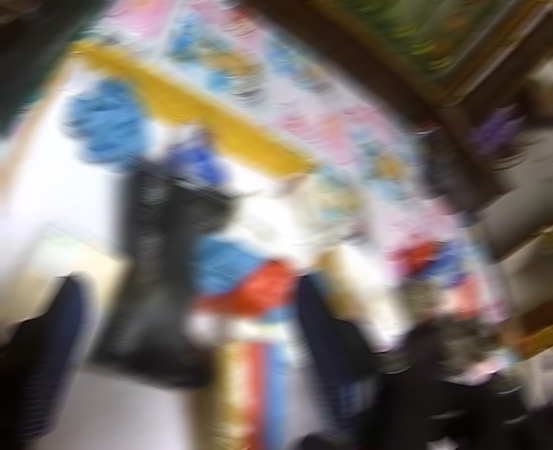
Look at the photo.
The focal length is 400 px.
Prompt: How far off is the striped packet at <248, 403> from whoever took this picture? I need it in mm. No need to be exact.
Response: 182 mm

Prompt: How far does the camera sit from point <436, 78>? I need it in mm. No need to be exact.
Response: 1511 mm

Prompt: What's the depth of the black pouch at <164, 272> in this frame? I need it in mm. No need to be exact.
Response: 189 mm

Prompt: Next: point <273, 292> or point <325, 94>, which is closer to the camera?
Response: point <273, 292>

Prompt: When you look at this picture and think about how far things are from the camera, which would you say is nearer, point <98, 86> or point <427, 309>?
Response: point <98, 86>

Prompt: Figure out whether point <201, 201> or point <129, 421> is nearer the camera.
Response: point <129, 421>

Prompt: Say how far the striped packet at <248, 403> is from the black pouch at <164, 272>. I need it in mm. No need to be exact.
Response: 77 mm

